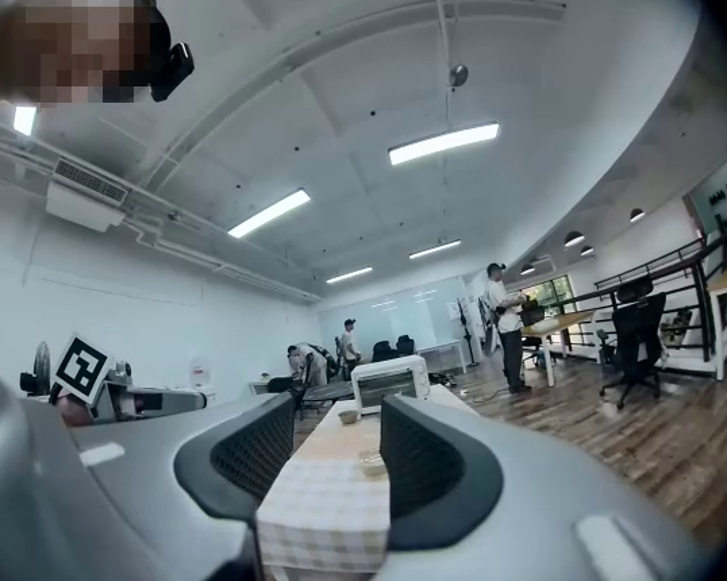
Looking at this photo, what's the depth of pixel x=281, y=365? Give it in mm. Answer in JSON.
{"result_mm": 4058}
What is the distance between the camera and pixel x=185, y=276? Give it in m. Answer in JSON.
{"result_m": 2.517}
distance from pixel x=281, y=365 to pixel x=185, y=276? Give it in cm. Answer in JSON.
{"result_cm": 266.2}
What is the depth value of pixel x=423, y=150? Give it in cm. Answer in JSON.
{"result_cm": 178.6}
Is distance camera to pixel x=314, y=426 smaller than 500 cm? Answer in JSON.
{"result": true}
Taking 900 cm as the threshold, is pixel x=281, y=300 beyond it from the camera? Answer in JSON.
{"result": false}
